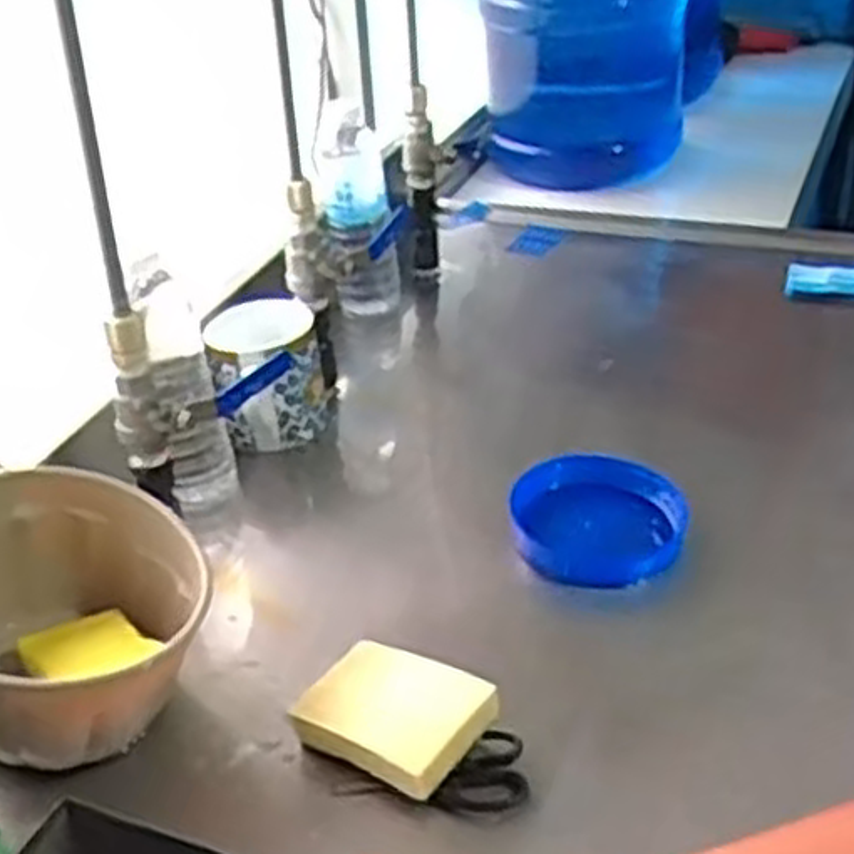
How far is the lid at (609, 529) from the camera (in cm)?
84.7
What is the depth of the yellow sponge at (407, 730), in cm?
68.1
